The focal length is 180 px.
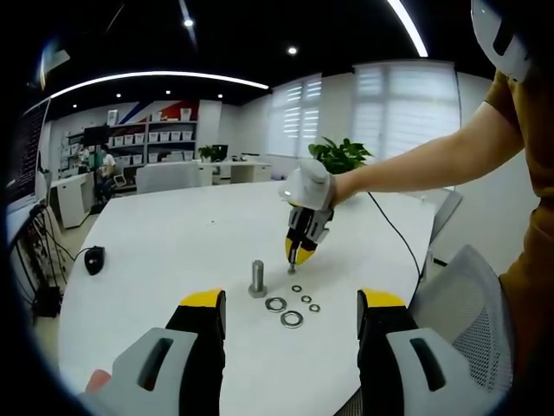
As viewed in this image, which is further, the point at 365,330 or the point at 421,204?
the point at 421,204

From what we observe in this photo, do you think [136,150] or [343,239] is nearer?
[343,239]

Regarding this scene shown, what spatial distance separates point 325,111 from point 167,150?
3.334 meters

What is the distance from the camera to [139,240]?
15.38 inches

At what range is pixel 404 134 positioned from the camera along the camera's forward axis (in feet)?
5.939

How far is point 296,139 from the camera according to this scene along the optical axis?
129.65 inches

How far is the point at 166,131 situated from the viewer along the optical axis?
3125 millimetres

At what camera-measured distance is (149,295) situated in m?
0.237

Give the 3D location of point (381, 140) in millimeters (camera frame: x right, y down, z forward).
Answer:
(1286, -967, 2080)

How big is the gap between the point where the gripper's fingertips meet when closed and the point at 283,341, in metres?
0.158

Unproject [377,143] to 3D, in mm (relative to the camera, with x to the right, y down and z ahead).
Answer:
(1250, -940, 2125)

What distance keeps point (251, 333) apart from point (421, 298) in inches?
13.94

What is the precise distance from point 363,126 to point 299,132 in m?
1.349

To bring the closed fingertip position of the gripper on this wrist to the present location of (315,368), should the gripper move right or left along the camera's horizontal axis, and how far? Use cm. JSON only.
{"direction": "right", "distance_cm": 3.6}

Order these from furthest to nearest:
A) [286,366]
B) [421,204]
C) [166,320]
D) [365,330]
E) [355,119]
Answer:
1. [355,119]
2. [421,204]
3. [166,320]
4. [286,366]
5. [365,330]

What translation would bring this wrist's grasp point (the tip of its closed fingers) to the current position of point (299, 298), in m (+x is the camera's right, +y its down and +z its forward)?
(0.021, 0.095, 0.189)

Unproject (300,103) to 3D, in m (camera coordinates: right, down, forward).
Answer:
(0.300, -2.119, 3.092)

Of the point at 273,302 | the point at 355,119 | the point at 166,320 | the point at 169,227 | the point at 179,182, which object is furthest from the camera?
the point at 355,119

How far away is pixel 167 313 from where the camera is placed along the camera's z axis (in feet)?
0.707

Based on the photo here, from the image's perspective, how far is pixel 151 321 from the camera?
0.187m

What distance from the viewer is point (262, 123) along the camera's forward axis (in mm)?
4047

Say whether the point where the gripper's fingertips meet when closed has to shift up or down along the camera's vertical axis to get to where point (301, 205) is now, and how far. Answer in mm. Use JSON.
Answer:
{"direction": "up", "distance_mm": 70}

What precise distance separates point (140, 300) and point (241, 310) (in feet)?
0.614

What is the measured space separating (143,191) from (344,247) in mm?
1171

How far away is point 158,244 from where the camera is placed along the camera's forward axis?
15.60 inches

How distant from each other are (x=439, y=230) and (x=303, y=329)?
1.038m

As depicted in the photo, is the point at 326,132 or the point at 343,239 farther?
the point at 326,132
